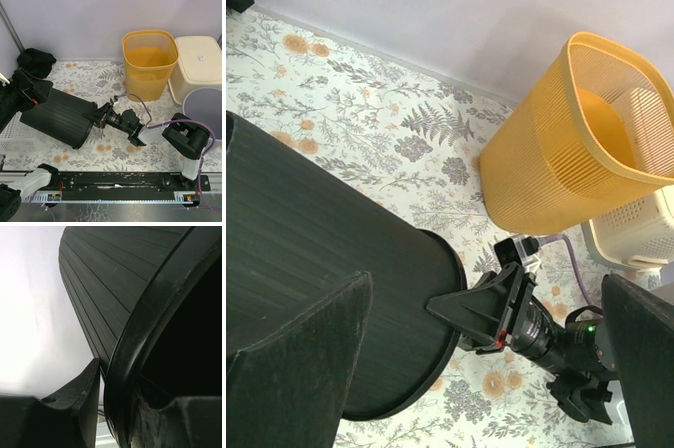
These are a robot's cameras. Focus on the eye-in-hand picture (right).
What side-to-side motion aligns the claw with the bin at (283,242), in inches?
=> 6.0 inches left
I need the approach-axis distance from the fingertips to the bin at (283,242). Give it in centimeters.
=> 9.8 centimeters
